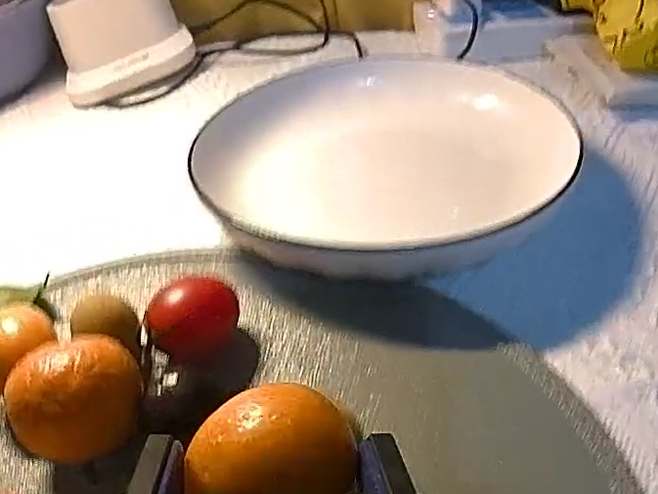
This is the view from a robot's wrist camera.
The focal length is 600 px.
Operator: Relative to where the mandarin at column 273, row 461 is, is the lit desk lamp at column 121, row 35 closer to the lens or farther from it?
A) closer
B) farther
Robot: B) farther
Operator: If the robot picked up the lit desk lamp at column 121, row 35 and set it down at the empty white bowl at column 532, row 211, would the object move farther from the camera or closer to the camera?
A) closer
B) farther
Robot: A) closer
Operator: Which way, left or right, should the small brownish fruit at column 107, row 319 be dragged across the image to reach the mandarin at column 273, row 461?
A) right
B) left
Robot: A) right
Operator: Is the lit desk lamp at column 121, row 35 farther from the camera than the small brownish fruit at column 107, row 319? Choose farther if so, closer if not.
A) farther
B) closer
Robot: A) farther
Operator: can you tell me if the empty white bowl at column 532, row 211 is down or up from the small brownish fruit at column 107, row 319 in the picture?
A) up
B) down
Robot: A) up
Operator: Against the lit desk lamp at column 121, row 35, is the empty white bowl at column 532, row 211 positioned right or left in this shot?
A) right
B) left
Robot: A) right
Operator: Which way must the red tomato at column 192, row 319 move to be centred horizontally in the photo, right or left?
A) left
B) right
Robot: B) right
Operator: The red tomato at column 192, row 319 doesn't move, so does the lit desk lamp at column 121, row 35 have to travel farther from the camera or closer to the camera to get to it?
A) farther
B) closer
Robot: B) closer
